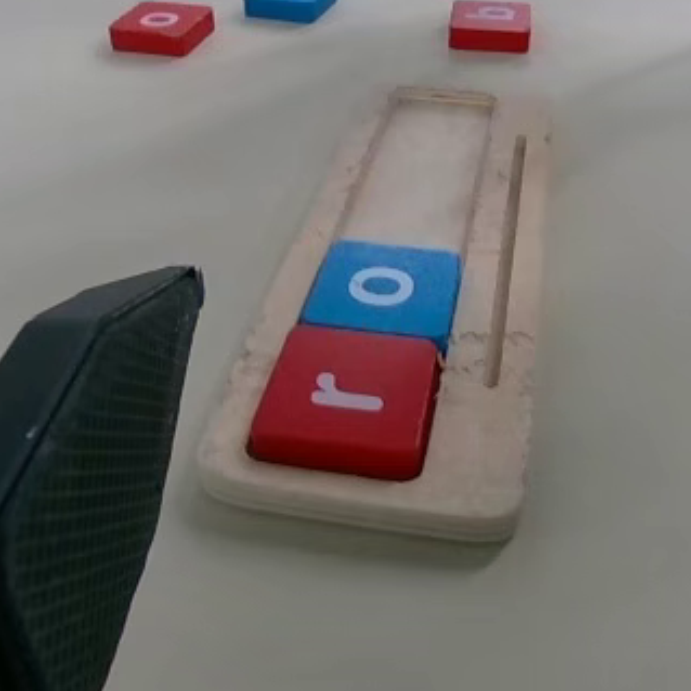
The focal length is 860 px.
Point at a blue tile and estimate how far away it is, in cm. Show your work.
Position in the image: (390, 289)
Edge pixels: (319, 275), (453, 304)
Apparent size = sqrt((453 - 319)^2 + (304 - 275)^2) = 137 px
Physical size ≈ 3.3 cm
Distance from the camera = focal length * physical size / apparent size = 860 * 3.3 / 137 = 20.7 cm
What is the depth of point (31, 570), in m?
0.061
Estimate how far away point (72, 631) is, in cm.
6.8
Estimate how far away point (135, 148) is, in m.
0.271
